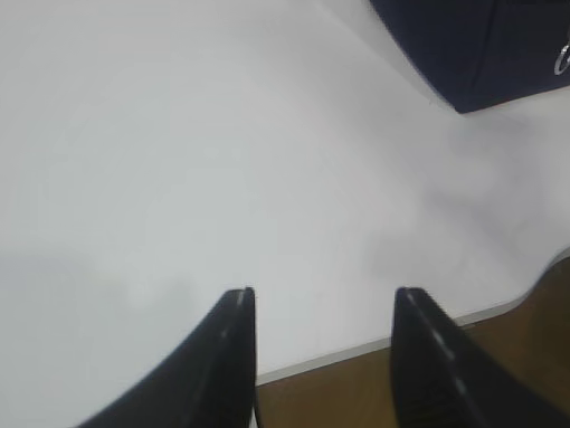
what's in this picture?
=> A mostly bare white tabletop with a dark navy object cut off at the top right, a brown surface below the table edge, and two black gripper fingers at the bottom.
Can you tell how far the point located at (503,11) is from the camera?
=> 35.0 centimeters
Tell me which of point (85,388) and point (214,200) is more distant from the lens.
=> point (214,200)
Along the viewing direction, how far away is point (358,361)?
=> 37.6 centimeters
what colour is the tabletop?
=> white
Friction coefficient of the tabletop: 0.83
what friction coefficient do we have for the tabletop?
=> 0.83
